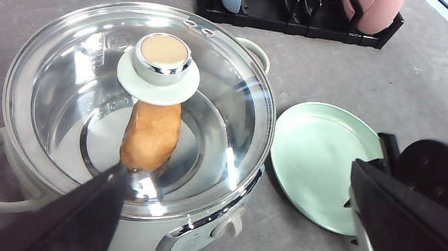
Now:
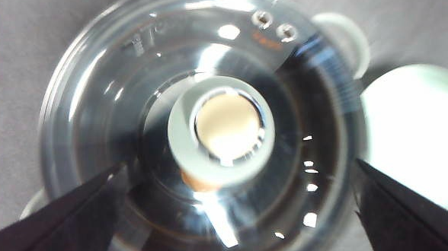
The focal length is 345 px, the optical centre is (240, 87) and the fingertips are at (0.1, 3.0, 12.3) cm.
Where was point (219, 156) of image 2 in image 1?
[159, 66]
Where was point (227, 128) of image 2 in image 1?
[164, 52]
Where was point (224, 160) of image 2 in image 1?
[163, 69]
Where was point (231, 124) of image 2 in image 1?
[166, 50]
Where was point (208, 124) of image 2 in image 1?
[149, 49]
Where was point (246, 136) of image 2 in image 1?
[178, 57]
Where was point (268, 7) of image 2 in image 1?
[193, 17]
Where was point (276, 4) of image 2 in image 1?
[199, 17]
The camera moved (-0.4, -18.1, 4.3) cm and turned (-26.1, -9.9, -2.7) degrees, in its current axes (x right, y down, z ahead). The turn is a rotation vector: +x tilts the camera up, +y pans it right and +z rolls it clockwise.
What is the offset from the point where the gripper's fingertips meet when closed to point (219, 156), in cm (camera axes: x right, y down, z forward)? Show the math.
Match in image 1: (159, 66)
Lens distortion: small
Corrected for the turn = (159, 66) rotated by (26.1, 9.9, 2.7) degrees = (219, -109)
Parallax in y = -109 - 156 = -265 px
Pixels from centre = -109 - 87 = -196 px
Depth = (focal length × move down - pixels from centre × move ahead) / parallax = (345 × (-18.1) - (-196) × 4.3) / (-265) = (-6244.5 - (-842.8)) / (-265) = -5401.7 / (-265) = 20.4 cm
Right of the camera = (x - centre x) × depth / focal length = (219 - 240) × 20.4 / 345 = -1.2 cm
Down from the camera = (y - centre y) × depth / focal length = (156 - 87) × 20.4 / 345 = 4.1 cm
From the fingertips = (right, down, depth) - fingertips = (-1.2, 4.1, 20.4) - (0.1, 3.0, 12.3) = (-1.3, 1.1, 8.1) cm
Is that point where the fingertips would close? no
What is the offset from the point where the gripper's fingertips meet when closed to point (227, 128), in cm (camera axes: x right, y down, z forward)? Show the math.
Match in image 1: (164, 52)
Lens distortion: small
Corrected for the turn = (164, 52) rotated by (26.1, 9.9, 2.7) degrees = (224, -128)
Parallax in y = -128 - 128 = -256 px
Pixels from centre = -128 - 87 = -215 px
Depth = (focal length × move down - pixels from centre × move ahead) / parallax = (345 × (-18.1) - (-215) × 4.3) / (-256) = (-6244.5 - (-924.5)) / (-256) = -5320 / (-256) = 20.8 cm
Right of the camera = (x - centre x) × depth / focal length = (227 - 240) × 20.8 / 345 = -0.8 cm
Down from the camera = (y - centre y) × depth / focal length = (128 - 87) × 20.8 / 345 = 2.5 cm
From the fingertips = (right, down, depth) - fingertips = (-0.8, 2.5, 20.8) - (0.1, 3.0, 12.3) = (-0.9, -0.5, 8.5) cm
Is that point where the fingertips would close? no
